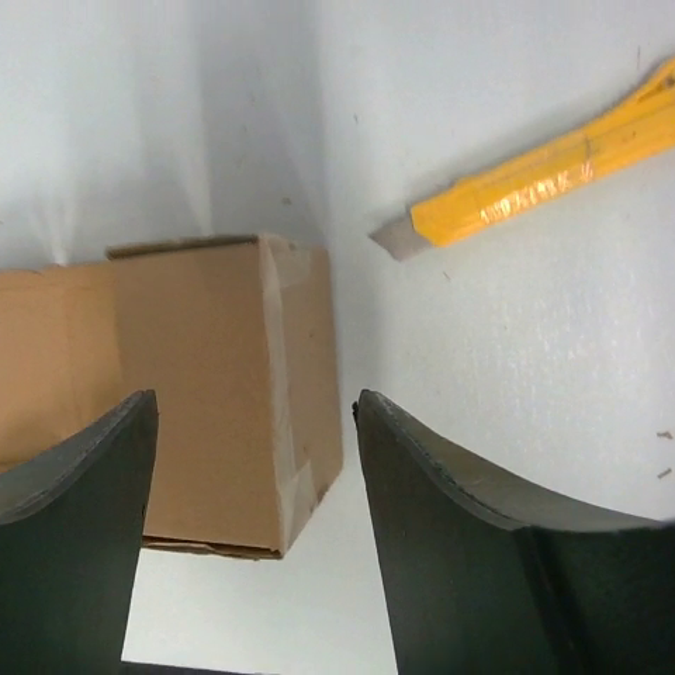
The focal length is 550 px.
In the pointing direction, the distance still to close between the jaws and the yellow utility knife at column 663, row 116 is 12.4 centimeters.
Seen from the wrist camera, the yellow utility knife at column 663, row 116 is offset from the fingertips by 16.0 centimeters right.
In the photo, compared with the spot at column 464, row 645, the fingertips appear higher.
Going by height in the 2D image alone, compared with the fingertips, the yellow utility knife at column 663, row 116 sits higher.
